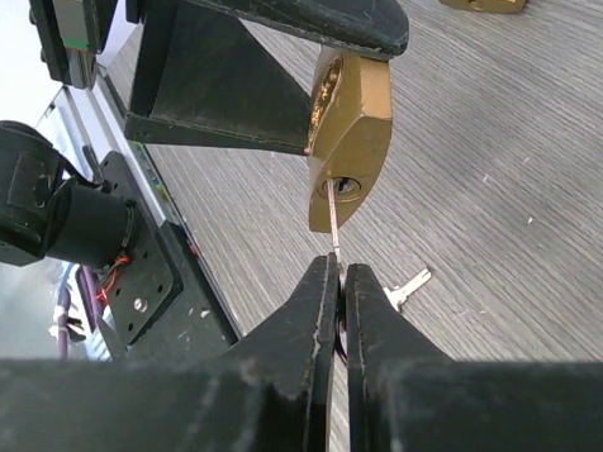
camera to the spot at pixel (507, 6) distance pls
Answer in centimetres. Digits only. 29.0
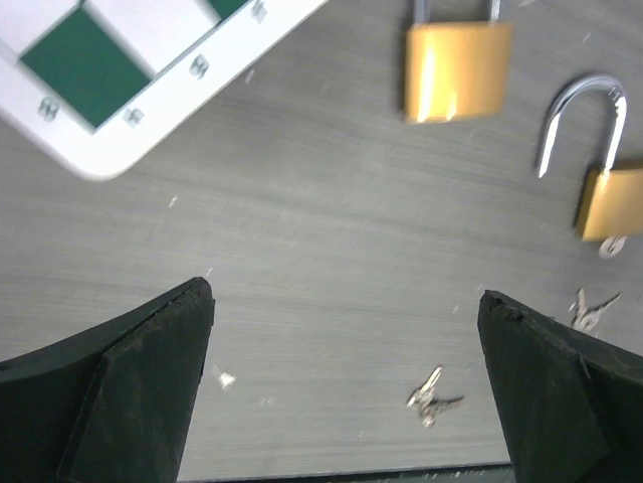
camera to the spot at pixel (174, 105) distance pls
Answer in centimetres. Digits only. 20.5
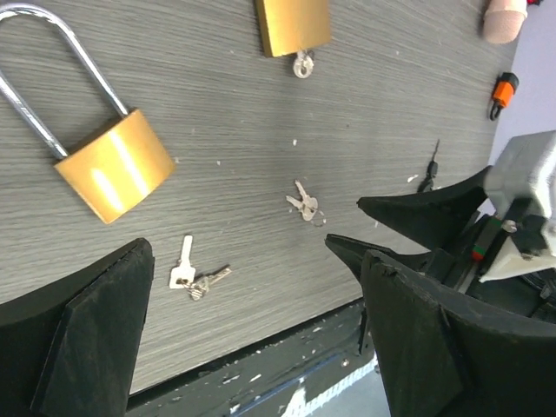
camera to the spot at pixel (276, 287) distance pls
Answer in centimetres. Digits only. 36.0
